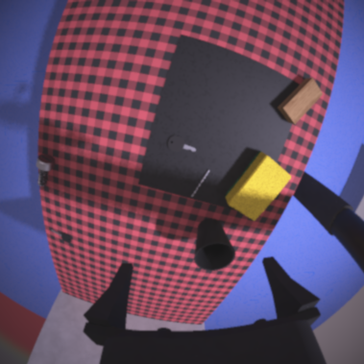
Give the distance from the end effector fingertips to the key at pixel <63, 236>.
Roughly 0.403 m
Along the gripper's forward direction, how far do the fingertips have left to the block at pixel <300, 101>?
Roughly 0.188 m
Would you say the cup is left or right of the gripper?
Right
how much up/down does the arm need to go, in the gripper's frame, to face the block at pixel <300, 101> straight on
0.115 m up
